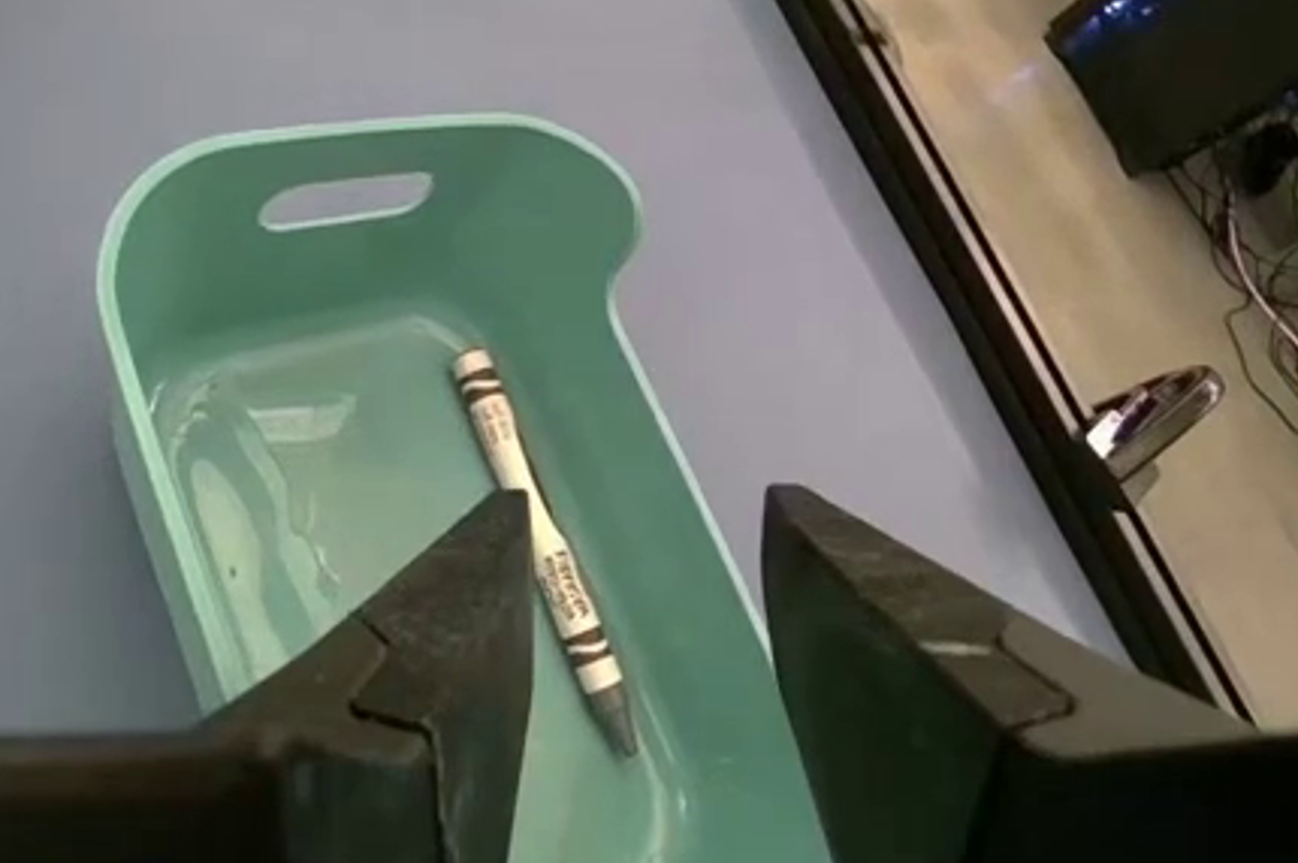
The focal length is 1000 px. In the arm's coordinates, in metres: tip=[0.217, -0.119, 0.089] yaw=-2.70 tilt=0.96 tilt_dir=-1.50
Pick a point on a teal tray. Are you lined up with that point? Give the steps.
Teal tray: pixel (194, 233)
Spot straight below the gripper: (365, 710)
Error right in the image ~ -0.049 m
Error up in the image ~ 0.062 m
Image right, in the arm's axes = (cos(yaw), sin(yaw)) = (cos(-2.70), sin(-2.70)) = (-0.904, -0.427)
Image up, in the arm's axes = (-sin(yaw), cos(yaw)) = (0.427, -0.904)
Move = error right * image right + error up * image up = -0.049 * (-0.904, -0.427) + 0.062 * (0.427, -0.904) = (0.071, -0.035) m
New position = tip + move = (0.217, -0.119) + (0.071, -0.035) = (0.288, -0.154) m
Length of the move = sqrt(0.071**2 + (-0.035)**2) = 0.079 m
Lined up (within 0.02 m)? 0.079 >= 0.02, so no
